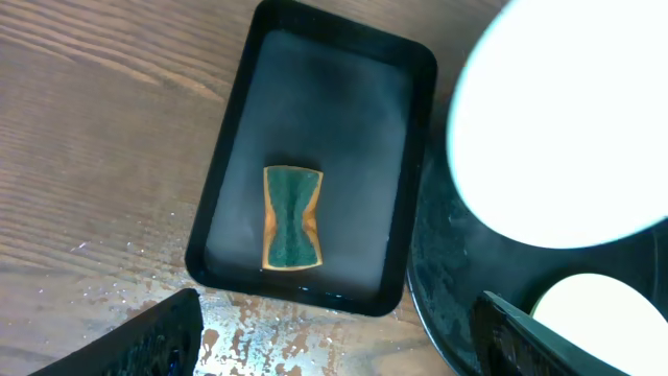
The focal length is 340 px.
### Check: the sponge lies to the left of the end effector?
yes

### What advance is still needed to bring the fingertips level with the sponge, in inches? A rough figure will do.
7 inches.

